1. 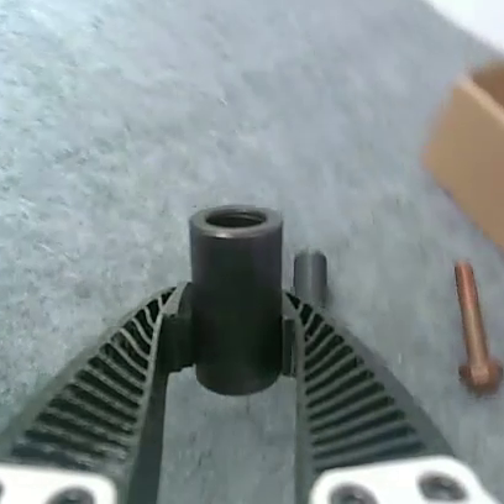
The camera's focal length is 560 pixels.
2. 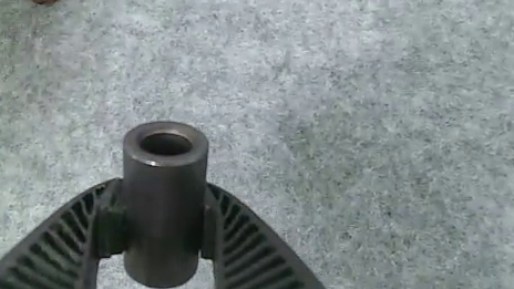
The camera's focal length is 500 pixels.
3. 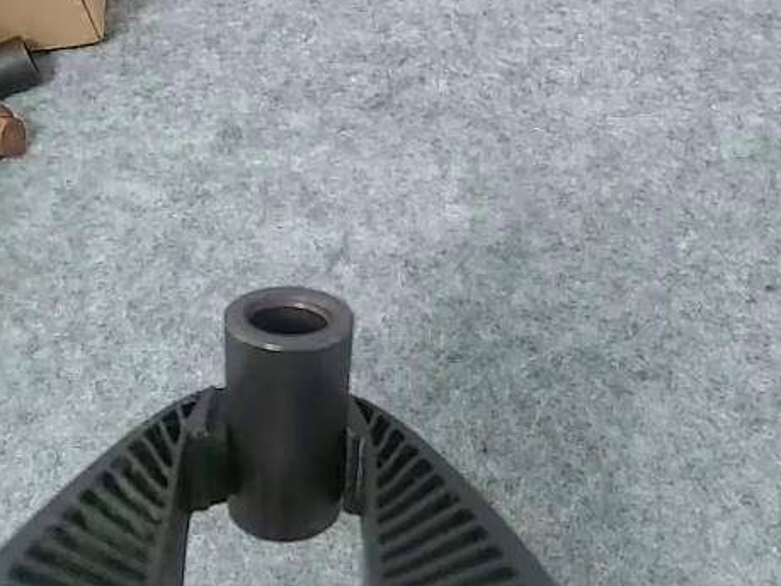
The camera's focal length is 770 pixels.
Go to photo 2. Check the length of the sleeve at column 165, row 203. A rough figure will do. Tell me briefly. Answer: My estimate is 4 cm.
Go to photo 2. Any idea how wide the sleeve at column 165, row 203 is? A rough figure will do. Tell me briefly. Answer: Looks like 2 cm.
